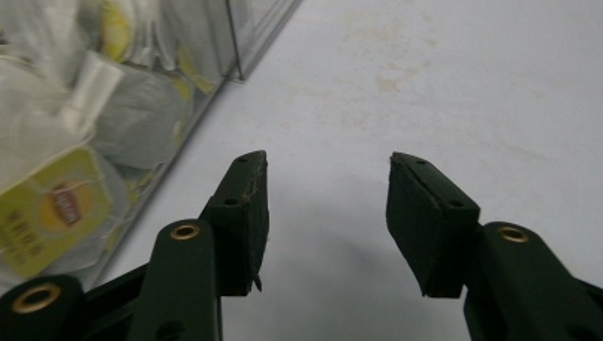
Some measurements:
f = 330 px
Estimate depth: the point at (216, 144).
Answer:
It's roughly 15.2 cm from the lens.
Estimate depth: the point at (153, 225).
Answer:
It's roughly 12.9 cm from the lens.
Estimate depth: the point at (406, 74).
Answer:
It's roughly 17.8 cm from the lens.
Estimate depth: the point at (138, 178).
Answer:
It's roughly 12.3 cm from the lens.
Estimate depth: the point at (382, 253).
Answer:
It's roughly 12.2 cm from the lens.
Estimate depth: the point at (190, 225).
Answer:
It's roughly 7.1 cm from the lens.
